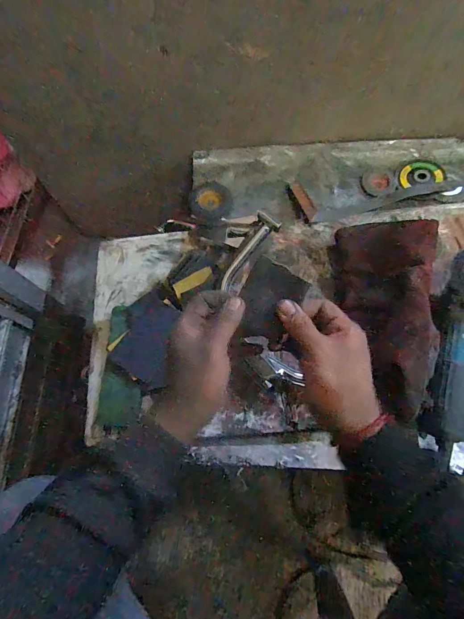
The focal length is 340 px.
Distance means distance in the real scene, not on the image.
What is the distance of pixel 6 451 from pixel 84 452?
379mm

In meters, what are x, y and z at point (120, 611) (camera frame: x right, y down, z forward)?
(-0.117, 0.317, 0.354)

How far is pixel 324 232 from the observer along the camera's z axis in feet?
1.941

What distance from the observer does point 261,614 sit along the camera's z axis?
388 millimetres

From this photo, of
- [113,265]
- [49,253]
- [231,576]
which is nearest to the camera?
[231,576]

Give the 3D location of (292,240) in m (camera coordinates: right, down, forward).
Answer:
(0.106, -0.122, 0.595)

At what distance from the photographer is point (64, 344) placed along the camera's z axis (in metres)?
0.826

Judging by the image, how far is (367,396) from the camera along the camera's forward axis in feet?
0.939

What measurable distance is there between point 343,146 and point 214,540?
720mm

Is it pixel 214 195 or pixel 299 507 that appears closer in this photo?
pixel 299 507

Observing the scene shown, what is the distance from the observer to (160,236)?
621 millimetres

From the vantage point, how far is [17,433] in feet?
2.254

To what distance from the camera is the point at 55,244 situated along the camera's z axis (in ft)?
3.521

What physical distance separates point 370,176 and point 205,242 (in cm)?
35.2

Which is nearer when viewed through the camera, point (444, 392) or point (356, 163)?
point (444, 392)

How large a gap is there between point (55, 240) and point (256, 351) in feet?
2.865

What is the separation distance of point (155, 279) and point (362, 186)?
43.9cm

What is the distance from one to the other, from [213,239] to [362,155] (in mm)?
351

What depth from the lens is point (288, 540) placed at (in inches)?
16.91

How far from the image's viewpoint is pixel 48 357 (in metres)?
0.784

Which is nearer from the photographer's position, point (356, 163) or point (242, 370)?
point (242, 370)

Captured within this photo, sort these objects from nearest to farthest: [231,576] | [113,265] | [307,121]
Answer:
[231,576] < [113,265] < [307,121]

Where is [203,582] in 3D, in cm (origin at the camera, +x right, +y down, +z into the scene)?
(-3.4, 33.2, 41.0)
